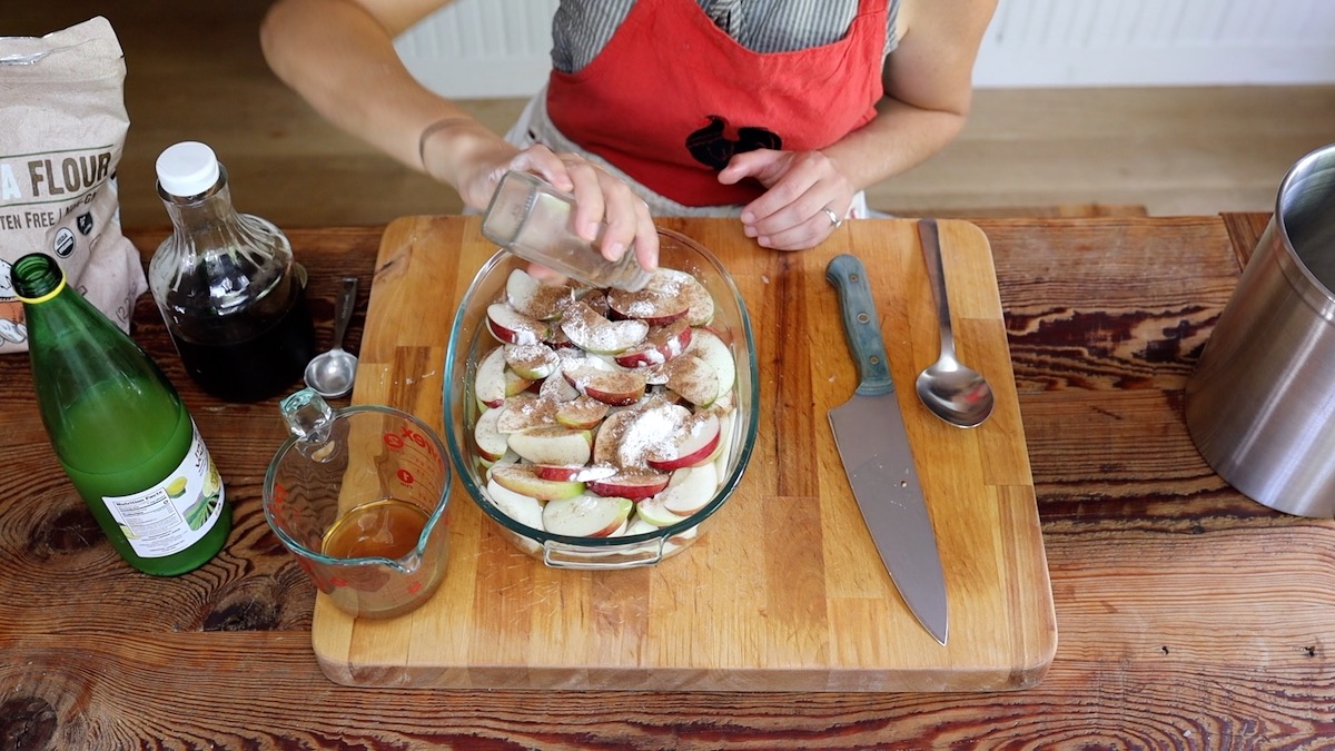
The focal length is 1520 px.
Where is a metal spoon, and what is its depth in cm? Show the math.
Position in the image: (949, 372)
Edge pixels: (922, 219), (962, 425)
Span in pixels = sqrt((962 - 922)**2 + (425 - 219)**2) = 210 px
Actual span ~ 14.5 cm
Distance from the camera = focal length * actual span / span in pixels = 1520 * 14.5 / 210 = 105.0 cm
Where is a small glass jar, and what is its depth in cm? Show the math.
Position in the image: (553, 234)
Edge pixels: (492, 195), (640, 289)
Span in pixels = sqrt((640 - 492)**2 + (289 - 195)**2) = 175 px
Actual span ~ 11.1 cm
Distance from the camera = focal length * actual span / span in pixels = 1520 * 11.1 / 175 = 96.4 cm
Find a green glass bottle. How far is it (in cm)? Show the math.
Position in the image: (120, 431)
Edge pixels: (25, 257), (198, 566)
Span in pixels = sqrt((198 - 25)**2 + (566 - 257)**2) = 354 px
Actual span ~ 22.0 cm
Distance from the camera = focal length * actual span / span in pixels = 1520 * 22.0 / 354 = 94.5 cm
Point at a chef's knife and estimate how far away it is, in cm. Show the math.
Position in the image: (883, 457)
Edge pixels: (839, 257), (942, 644)
Span in pixels = sqrt((942 - 839)**2 + (644 - 257)**2) = 400 px
Actual span ~ 26.7 cm
Distance from the camera = focal length * actual span / span in pixels = 1520 * 26.7 / 400 = 101.5 cm
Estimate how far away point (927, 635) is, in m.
0.943
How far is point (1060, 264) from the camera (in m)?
1.177
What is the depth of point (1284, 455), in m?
0.996
